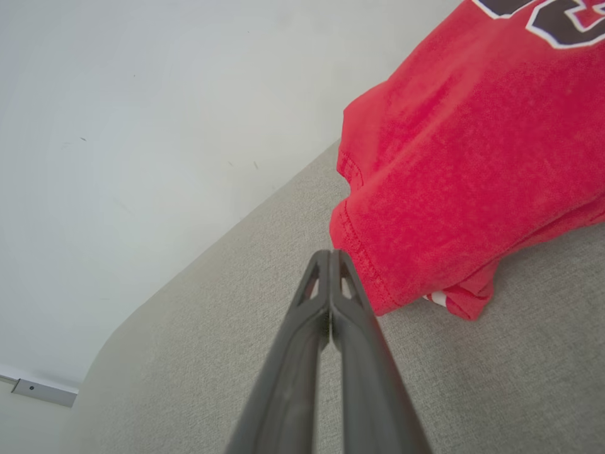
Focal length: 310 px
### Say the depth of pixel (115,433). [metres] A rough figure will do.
Around 0.34 metres.

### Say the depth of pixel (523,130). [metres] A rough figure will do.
Around 0.12 metres.

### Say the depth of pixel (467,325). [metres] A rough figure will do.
Around 0.15 metres.

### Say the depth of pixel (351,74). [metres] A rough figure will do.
Around 0.51 metres.

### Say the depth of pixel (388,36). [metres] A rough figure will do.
Around 0.48 metres.

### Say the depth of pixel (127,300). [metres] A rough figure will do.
Around 0.84 metres.

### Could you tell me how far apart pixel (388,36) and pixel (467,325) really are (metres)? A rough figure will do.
Around 0.49 metres.

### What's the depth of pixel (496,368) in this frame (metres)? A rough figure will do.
Around 0.13 metres.

